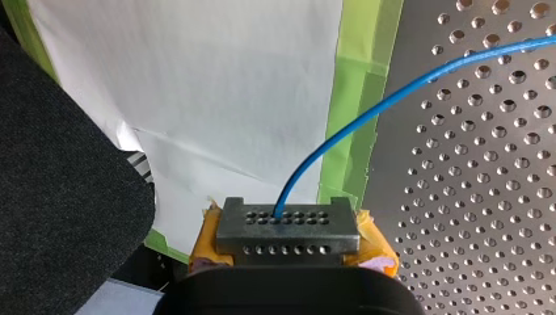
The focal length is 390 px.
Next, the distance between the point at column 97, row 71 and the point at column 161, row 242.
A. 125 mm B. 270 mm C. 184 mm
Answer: B
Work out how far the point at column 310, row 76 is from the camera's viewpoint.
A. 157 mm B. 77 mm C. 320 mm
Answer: C
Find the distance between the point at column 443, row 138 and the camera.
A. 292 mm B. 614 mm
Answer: A
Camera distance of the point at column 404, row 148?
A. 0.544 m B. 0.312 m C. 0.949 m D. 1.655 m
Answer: B
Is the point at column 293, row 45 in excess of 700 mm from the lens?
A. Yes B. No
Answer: B
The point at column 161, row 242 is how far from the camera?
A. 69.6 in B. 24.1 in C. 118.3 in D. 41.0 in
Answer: B
